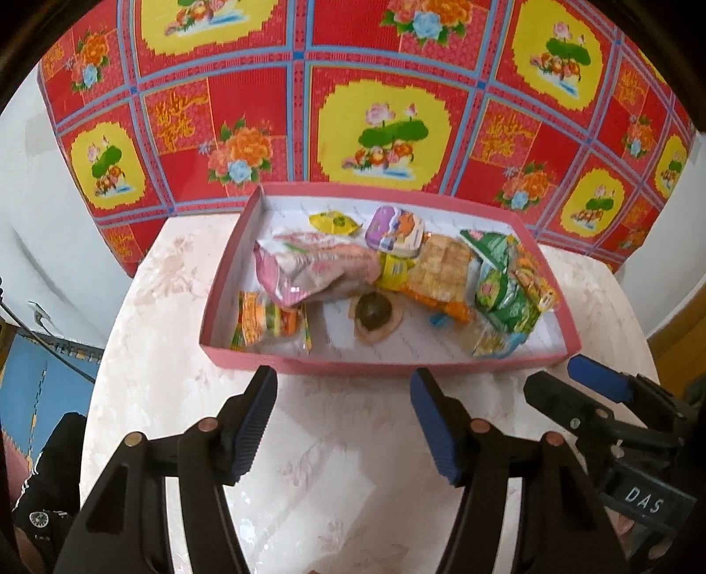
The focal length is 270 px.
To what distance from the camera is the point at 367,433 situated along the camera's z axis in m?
0.147

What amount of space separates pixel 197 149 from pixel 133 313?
155 mm

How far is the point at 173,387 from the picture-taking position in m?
0.149

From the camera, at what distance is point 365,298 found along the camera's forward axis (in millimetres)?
186

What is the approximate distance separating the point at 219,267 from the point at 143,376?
0.098m

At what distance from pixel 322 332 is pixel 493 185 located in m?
0.226

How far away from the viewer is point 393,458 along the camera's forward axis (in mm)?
139

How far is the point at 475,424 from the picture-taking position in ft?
0.237

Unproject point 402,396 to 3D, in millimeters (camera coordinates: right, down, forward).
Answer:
(39, 61, 161)

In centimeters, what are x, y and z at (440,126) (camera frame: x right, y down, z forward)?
(8.5, -15.0, 18.6)

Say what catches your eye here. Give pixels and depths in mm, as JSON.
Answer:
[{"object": "cracker pack", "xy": [443, 269], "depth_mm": 185}, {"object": "dark round sweet", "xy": [375, 311], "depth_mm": 184}, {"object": "pink shallow box", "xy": [388, 365], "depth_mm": 142}, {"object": "purple tub", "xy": [392, 227], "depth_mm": 227}, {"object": "pink bag", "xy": [308, 267], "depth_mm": 150}]

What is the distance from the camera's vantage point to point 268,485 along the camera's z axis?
0.124m

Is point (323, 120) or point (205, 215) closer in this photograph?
point (323, 120)

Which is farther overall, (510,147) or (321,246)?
(510,147)

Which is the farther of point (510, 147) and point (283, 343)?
point (510, 147)

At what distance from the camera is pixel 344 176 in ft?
0.765

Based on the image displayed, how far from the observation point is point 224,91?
0.152 meters

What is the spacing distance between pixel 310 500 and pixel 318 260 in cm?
13.9
